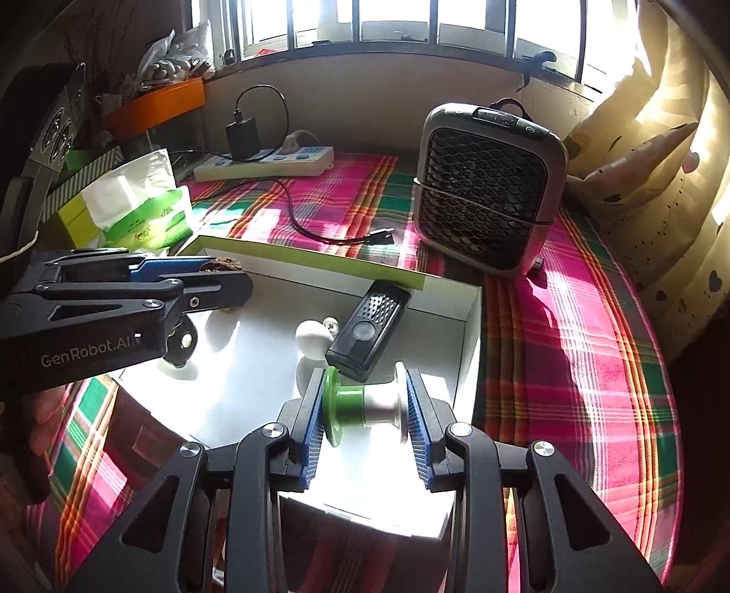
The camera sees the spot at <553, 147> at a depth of 0.131 metres.
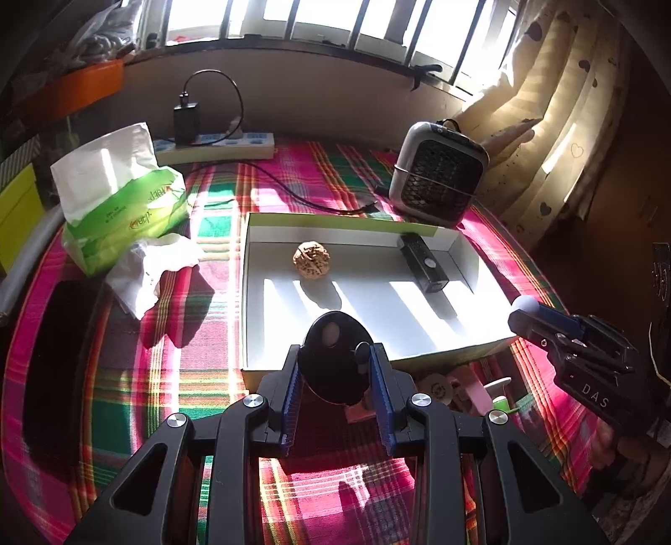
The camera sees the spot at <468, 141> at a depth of 0.255 metres.
